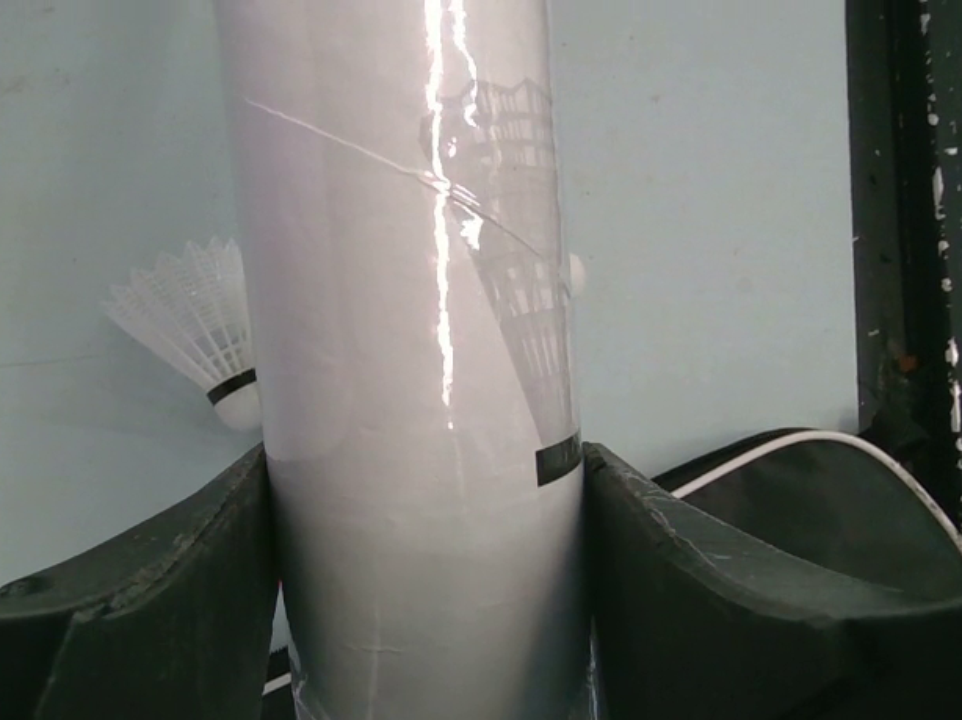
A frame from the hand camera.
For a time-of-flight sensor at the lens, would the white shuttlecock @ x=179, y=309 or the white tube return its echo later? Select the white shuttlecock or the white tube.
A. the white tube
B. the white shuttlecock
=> B. the white shuttlecock
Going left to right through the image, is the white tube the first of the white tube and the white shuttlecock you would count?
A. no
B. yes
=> A. no
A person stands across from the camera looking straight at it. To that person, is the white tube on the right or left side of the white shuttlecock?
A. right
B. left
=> B. left
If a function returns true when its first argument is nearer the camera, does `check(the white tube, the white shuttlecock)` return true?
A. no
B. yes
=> B. yes
